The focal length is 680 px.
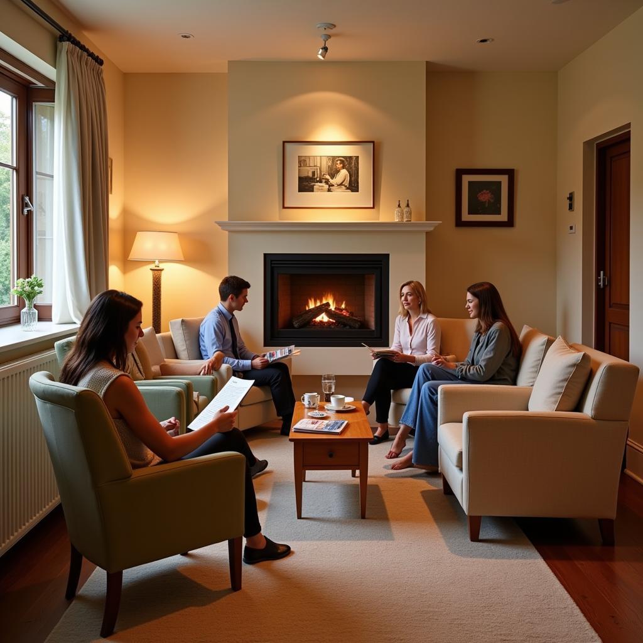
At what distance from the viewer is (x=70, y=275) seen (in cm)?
417

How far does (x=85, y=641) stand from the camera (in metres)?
2.23

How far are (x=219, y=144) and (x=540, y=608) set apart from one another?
4415 mm

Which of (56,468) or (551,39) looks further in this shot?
(551,39)

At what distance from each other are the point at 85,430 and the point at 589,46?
447 centimetres

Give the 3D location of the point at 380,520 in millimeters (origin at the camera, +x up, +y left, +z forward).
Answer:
(-980, -288, 3346)

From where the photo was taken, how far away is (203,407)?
4.10 metres

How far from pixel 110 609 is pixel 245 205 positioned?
12.0 feet

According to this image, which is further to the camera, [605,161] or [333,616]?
[605,161]

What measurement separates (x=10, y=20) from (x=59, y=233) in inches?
47.2

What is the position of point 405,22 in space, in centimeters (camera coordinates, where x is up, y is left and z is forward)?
(194, -55, 443)

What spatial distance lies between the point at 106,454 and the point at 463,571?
151cm

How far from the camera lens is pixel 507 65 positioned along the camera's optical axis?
540 cm

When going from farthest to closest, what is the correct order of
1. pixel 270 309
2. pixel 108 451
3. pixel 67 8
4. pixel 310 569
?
pixel 270 309 → pixel 67 8 → pixel 310 569 → pixel 108 451

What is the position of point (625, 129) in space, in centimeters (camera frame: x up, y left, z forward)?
(125, -197, 441)

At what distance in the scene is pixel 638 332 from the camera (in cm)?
409

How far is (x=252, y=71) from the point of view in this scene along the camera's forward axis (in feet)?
17.5

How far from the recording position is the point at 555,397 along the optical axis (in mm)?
3143

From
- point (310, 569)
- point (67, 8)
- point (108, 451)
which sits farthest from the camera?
point (67, 8)

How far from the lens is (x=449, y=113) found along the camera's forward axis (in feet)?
18.4

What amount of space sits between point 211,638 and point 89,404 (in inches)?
34.5

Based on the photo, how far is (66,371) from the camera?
7.82 ft

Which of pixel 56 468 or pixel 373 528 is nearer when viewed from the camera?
pixel 56 468
